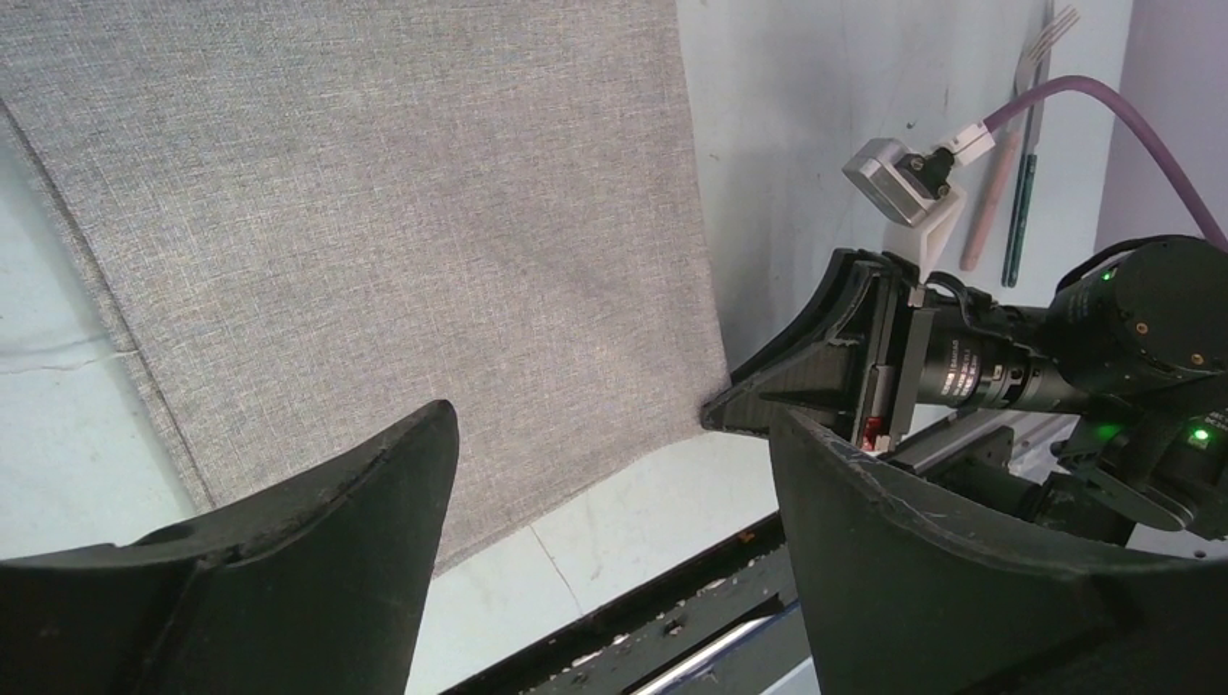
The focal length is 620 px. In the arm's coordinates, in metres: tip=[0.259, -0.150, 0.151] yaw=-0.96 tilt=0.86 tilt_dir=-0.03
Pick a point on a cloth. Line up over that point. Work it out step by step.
Cloth: pixel (368, 187)
Going straight down, the gripper lands at: (421, 330)
Error right in the picture ≈ -0.016 m
Error up in the picture ≈ 0.059 m
Picture right, in the arm's axes = (cos(yaw), sin(yaw)) = (cos(-0.96), sin(-0.96)) = (0.574, -0.819)
Picture up, in the arm's axes = (-sin(yaw), cos(yaw)) = (0.819, 0.574)
Move = error right × picture right + error up × picture up = -0.016 × (0.574, -0.819) + 0.059 × (0.819, 0.574) = (0.039, 0.047) m
New position = tip + move = (0.259, -0.150) + (0.039, 0.047) = (0.298, -0.103) m
Distance to move = √(0.039² + 0.047²) = 0.061 m
Already lined up (within 0.02 m)? 0.061 ≥ 0.02, so no
